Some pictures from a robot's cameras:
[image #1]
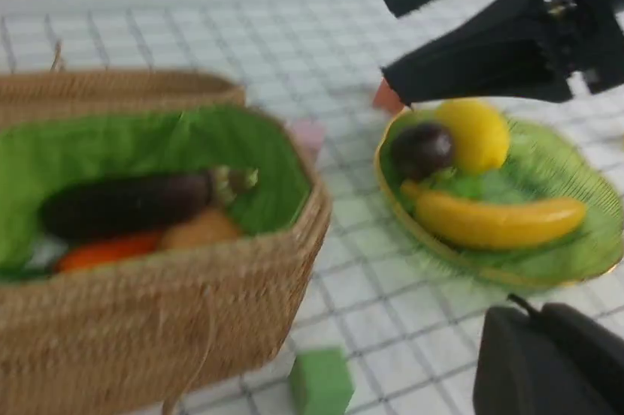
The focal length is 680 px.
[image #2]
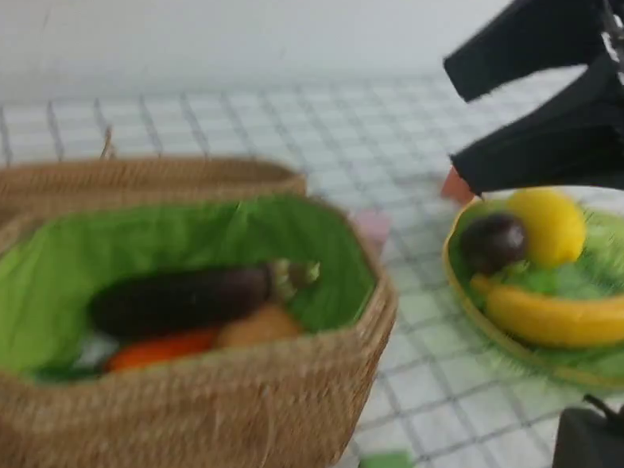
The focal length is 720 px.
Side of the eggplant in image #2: left.
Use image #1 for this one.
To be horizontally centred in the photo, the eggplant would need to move right.
